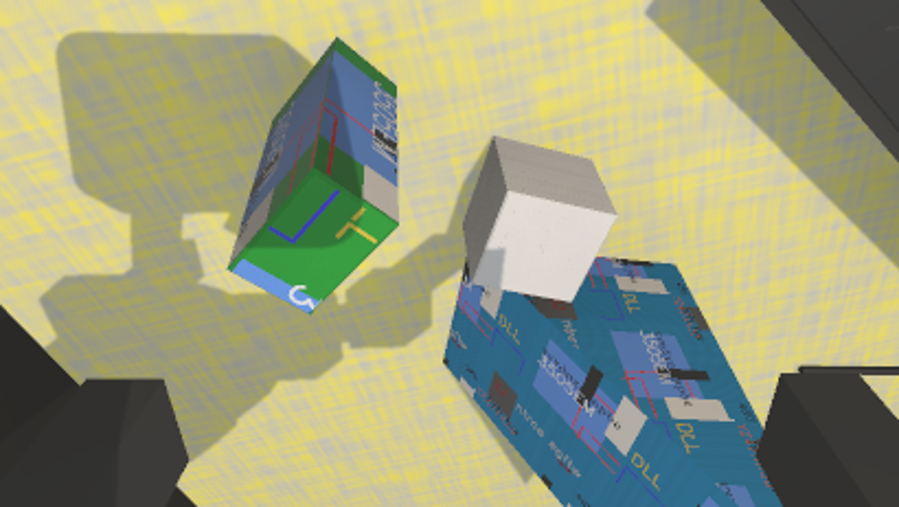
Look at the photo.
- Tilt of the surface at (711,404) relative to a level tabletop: 90°
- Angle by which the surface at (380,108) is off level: 90°
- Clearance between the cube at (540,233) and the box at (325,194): 33 mm
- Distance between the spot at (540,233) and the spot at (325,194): 76 mm
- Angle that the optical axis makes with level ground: 53°
